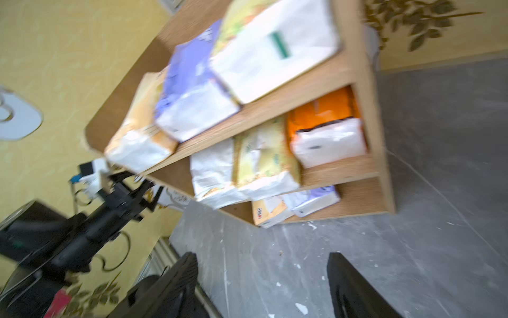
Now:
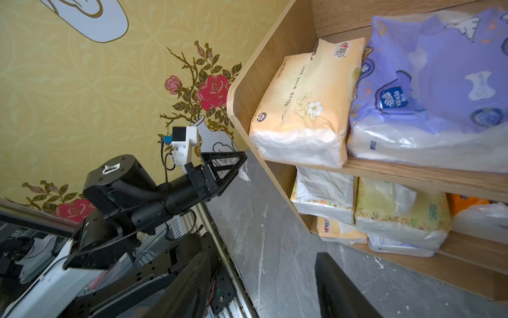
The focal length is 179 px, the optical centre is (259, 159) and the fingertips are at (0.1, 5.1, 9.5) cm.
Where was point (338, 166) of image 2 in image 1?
[167, 152]
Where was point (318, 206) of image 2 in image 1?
[216, 195]
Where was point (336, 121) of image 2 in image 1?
[137, 123]
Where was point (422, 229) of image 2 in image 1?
[274, 175]
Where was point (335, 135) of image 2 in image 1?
[137, 132]
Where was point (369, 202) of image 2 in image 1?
[242, 173]
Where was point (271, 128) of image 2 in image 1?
[113, 146]
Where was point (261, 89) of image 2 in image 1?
[119, 122]
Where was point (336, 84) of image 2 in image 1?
[146, 99]
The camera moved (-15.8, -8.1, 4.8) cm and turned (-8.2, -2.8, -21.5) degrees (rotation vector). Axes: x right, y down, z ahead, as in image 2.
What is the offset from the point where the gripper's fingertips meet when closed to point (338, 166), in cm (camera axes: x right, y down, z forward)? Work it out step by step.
Match in image 1: (167, 152)
Lens distortion: small
With the camera's turn undone = (167, 152) rotated by (8.2, 2.8, 21.5) degrees = (189, 95)
Shift in x = 189 - 338 = -149 px
Pixels from centre = 189 - 259 = -70 px
Depth = (focal length * move right - pixels from centre * move ahead) / shift = (179 * (-15.8) - (-70) * 4.8) / (-149) = (-2828.2 - (-336)) / (-149) = -2492.2 / (-149) = 16.7 cm
Right of the camera = (x - centre x) * depth / focal length = (338 - 259) * 16.7 / 179 = 7.4 cm
Down from the camera = (y - centre y) * depth / focal length = (166 - 159) * 16.7 / 179 = 0.7 cm
From the fingertips = (right, down, depth) - fingertips = (7.4, 0.7, 16.7) - (0.1, 5.1, 9.5) = (7.3, -4.4, 7.2) cm
Between the fingers? no
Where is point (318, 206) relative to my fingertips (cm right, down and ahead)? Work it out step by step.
Match in image 1: (216, 195)
Lens distortion: small
With the camera's turn undone = (216, 195) rotated by (8.2, 2.8, 21.5) degrees = (220, 153)
Shift in x = 220 - 318 = -98 px
Pixels from centre = 220 - 259 = -39 px
Depth = (focal length * move right - pixels from centre * move ahead) / shift = (179 * (-15.8) - (-39) * 4.8) / (-98) = (-2828.2 - (-187.2)) / (-98) = -2641 / (-98) = 26.9 cm
Right of the camera: about 9.0 cm
Down from the camera: about 6.5 cm
From the fingertips = (right, down, depth) - fingertips = (9.0, 6.5, 26.9) - (0.1, 5.1, 9.5) = (8.9, 1.4, 17.4) cm
Between the fingers? no
